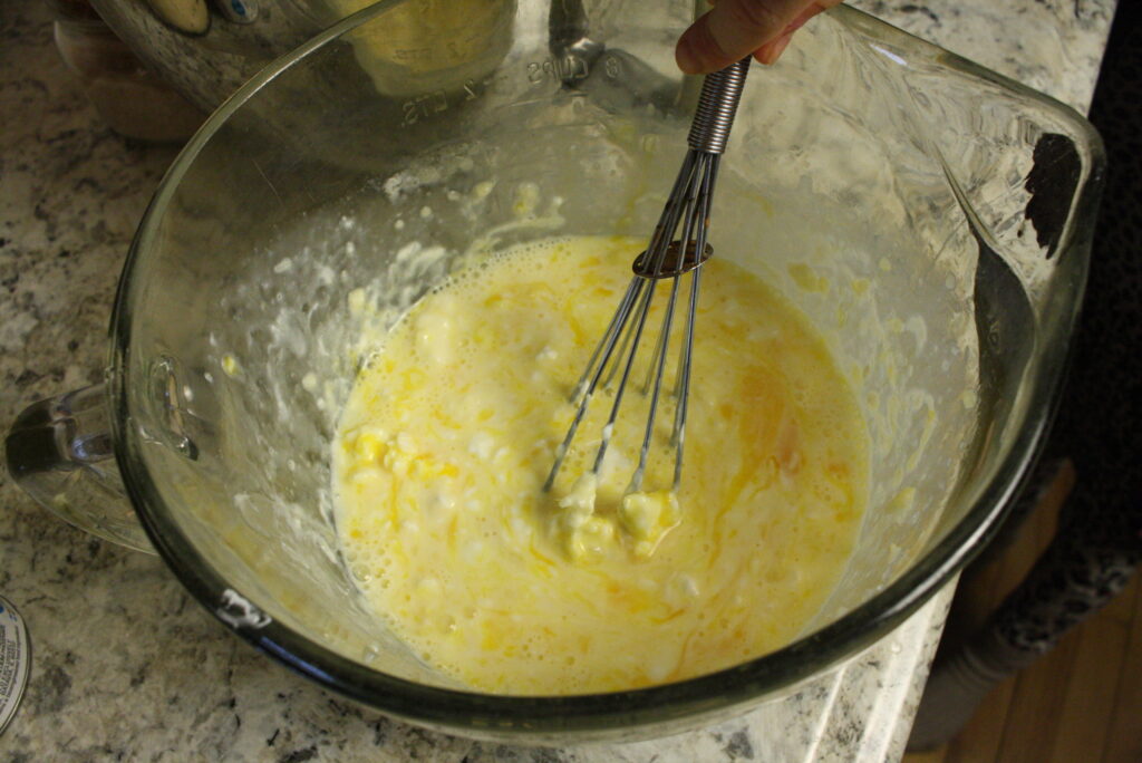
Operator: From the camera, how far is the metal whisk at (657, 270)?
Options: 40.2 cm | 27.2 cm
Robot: 40.2 cm
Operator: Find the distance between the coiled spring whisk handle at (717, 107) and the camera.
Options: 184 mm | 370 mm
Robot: 370 mm
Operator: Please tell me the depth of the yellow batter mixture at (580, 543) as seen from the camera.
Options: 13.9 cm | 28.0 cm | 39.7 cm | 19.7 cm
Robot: 39.7 cm
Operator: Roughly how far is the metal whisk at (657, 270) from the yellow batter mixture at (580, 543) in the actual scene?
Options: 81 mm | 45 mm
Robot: 81 mm
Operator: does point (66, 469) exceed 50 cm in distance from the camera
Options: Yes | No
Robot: No
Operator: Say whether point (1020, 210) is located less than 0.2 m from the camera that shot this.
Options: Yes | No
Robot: No
